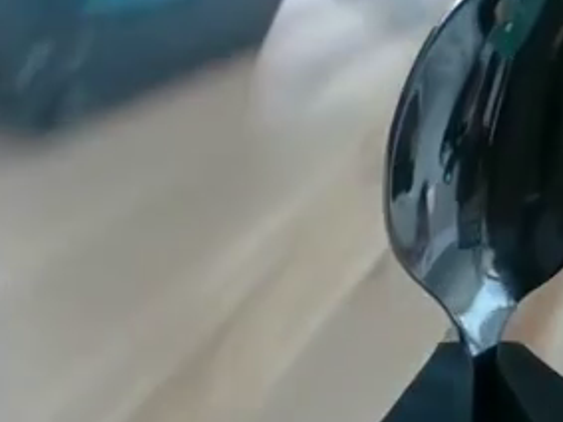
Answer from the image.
Question: Given the shiny metal-bowled spoon seen at (496, 134) and point (315, 88), return the one closer to the camera.
Answer: shiny metal-bowled spoon seen at (496, 134)

Question: What's the distance to point (514, 401) from the camera position in centimetres?
Answer: 7.6

Question: What distance is there between point (452, 84) and the shiny metal-bowled spoon seen at (496, 134) in centimetres?
Answer: 1.1

Question: What's the camera's distance to point (480, 38) in centimetres?
Answer: 9.9

Question: Guess how far point (452, 84) is from the lens. I need it in centimetres.
Answer: 9.9

Question: Say the depth of point (174, 375). I need it in centimetres.
Answer: 22.5

